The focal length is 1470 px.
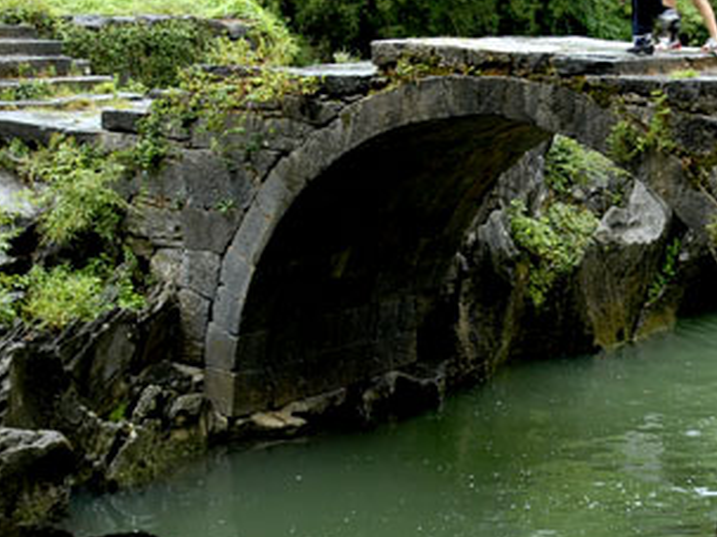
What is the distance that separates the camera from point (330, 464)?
11633mm

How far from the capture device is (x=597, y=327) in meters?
14.9

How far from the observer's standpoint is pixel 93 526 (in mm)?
10186

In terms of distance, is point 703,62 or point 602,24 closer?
point 703,62

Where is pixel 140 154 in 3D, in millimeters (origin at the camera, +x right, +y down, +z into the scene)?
(-1655, -874, 11667)

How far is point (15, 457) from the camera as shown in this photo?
31.9 ft

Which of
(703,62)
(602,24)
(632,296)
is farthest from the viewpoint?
(602,24)

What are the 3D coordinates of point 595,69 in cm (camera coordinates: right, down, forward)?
(146, -123, 903)

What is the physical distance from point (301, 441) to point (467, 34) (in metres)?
9.83

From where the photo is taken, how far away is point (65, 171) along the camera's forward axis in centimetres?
1177

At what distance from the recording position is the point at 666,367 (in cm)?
1439

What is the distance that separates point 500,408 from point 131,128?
13.1ft

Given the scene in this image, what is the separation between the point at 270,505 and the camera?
425 inches

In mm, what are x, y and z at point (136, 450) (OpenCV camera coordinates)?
(-1605, 1332, 11058)

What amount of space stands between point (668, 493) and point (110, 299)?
4.40 m

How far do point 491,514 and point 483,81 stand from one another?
3.05 metres

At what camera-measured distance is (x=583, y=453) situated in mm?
11672

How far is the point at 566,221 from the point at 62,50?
17.6 ft

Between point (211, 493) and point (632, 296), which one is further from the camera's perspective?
point (632, 296)

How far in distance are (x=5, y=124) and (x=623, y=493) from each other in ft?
18.7

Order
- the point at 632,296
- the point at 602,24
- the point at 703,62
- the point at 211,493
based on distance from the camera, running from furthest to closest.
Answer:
the point at 602,24 → the point at 632,296 → the point at 211,493 → the point at 703,62

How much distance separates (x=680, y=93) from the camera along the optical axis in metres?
8.60

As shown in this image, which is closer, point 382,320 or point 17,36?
point 382,320
